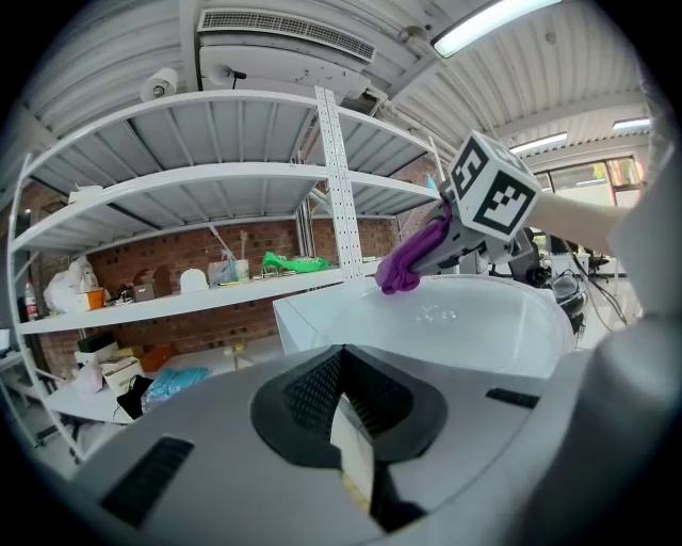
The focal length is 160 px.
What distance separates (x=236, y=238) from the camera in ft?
3.250

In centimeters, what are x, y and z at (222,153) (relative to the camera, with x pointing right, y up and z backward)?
(-77.2, 75.5, -76.9)

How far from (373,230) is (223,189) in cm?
130.9

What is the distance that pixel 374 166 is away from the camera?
133.7 cm

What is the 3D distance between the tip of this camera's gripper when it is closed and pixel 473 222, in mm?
149

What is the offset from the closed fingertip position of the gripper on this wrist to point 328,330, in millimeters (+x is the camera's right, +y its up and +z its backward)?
(-22, -17, -66)

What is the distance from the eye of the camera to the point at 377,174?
4.933ft

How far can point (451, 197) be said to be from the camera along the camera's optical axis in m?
0.160

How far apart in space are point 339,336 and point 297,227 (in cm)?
108.0

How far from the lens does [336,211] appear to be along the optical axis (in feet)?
2.022

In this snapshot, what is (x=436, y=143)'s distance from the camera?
70.55 inches

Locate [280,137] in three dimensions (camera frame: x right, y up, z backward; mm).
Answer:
(-371, 818, -798)

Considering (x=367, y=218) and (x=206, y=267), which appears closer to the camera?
(x=206, y=267)

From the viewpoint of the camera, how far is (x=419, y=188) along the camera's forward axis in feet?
2.930

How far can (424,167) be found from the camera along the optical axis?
6.909 ft

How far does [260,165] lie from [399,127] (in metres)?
1.936

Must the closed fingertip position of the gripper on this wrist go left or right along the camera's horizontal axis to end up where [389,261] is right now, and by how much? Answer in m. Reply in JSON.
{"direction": "right", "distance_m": 0.068}

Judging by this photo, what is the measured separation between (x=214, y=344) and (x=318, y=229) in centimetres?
118.5

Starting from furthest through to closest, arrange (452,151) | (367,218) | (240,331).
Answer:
(452,151), (367,218), (240,331)

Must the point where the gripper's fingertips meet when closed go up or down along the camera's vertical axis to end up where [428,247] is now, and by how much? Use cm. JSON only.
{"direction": "up", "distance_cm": 8.2}

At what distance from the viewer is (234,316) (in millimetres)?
997

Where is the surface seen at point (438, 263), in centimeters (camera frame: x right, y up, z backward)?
(13.0, 0.6, -19.5)

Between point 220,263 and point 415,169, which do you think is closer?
point 220,263

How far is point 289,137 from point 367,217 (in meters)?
0.898

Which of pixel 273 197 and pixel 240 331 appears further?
pixel 240 331

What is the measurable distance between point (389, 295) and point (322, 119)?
82.2cm

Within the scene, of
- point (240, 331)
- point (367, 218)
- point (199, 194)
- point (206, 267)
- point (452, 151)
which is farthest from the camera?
point (452, 151)
